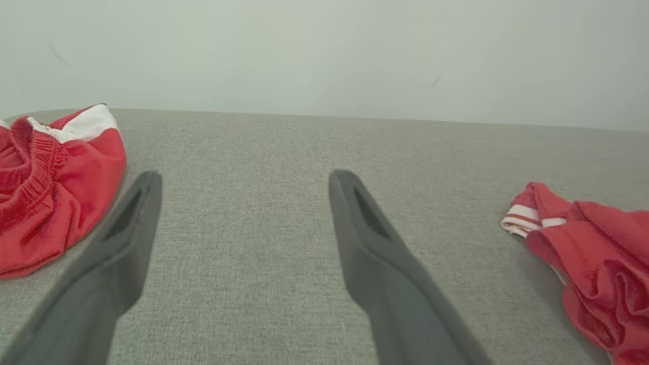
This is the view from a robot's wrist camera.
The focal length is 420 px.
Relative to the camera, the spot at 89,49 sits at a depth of 554mm.
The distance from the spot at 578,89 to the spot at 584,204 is 494mm.
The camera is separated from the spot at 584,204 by 310mm.
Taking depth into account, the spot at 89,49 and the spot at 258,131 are 337mm apart.
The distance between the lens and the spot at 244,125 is 434mm.
